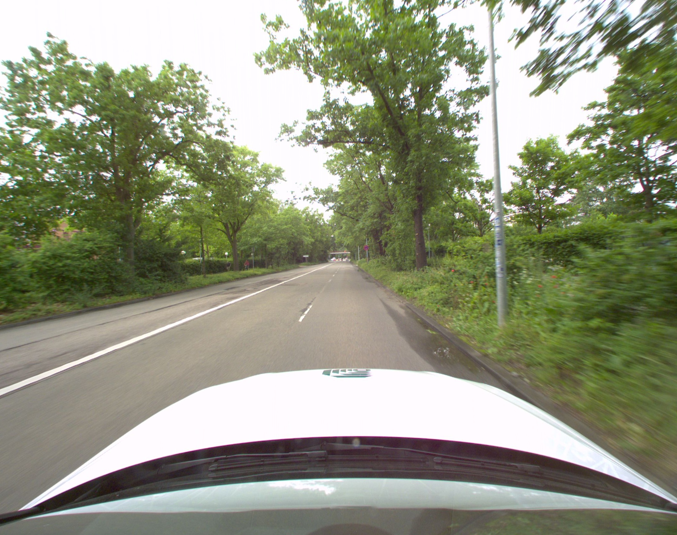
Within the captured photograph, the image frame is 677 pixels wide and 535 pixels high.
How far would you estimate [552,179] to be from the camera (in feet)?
63.8

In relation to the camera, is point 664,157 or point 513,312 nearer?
point 513,312

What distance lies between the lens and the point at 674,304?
9.99 ft

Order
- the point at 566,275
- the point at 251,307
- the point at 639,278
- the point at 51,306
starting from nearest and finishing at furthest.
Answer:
the point at 639,278 < the point at 566,275 < the point at 251,307 < the point at 51,306

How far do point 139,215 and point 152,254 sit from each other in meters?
2.84

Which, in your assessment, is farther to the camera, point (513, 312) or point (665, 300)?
point (513, 312)

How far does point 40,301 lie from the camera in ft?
38.1

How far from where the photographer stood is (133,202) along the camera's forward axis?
597 inches

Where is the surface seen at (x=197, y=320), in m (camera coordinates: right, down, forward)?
(-3.61, 1.32, 7.67)

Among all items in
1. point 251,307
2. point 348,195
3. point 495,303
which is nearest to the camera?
point 495,303

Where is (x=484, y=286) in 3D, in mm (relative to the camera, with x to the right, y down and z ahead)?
(3010, 377, 6089)

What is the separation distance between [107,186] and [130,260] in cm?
384

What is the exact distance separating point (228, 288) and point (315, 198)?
17889 mm

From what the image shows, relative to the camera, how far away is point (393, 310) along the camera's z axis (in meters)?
8.45

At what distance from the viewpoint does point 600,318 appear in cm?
334

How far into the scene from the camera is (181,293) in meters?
17.3

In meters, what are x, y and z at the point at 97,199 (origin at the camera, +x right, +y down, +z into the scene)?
(-12.11, -3.40, 14.93)

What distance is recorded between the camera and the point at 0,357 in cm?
533

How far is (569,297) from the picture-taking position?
3637 mm

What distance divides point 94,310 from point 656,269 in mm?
15813

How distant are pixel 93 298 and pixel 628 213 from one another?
2576cm

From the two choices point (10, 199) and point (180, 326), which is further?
point (10, 199)

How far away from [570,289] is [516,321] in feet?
5.03
